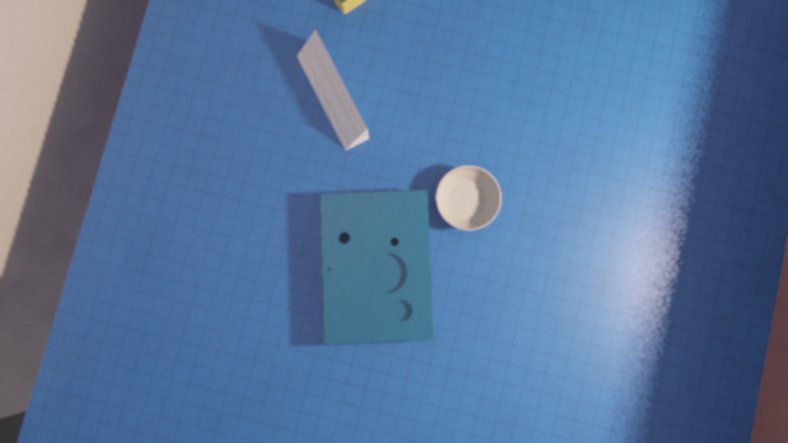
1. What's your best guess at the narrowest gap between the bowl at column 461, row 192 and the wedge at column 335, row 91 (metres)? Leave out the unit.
0.114
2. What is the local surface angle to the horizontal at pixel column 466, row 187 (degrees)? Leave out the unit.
2
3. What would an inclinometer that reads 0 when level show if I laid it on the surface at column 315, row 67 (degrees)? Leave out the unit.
57
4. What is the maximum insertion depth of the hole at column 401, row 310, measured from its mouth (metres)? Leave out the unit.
0.006
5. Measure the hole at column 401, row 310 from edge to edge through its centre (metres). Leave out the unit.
0.027
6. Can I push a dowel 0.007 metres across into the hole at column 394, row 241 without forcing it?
yes
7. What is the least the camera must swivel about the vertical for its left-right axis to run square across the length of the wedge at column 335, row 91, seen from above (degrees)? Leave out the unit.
28
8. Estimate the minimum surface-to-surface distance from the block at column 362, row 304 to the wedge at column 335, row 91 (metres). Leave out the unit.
0.063
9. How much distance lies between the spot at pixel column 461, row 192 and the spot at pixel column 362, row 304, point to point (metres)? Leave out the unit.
0.198
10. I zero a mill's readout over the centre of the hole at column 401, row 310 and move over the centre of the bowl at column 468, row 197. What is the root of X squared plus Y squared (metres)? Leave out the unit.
0.169
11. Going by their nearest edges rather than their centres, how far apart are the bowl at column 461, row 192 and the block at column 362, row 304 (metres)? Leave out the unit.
0.012
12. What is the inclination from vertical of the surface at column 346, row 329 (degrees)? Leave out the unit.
90
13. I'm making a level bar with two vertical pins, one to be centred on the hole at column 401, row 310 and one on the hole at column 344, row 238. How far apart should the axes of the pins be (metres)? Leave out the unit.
0.118
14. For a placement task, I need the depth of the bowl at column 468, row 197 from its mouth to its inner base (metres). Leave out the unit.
0.023
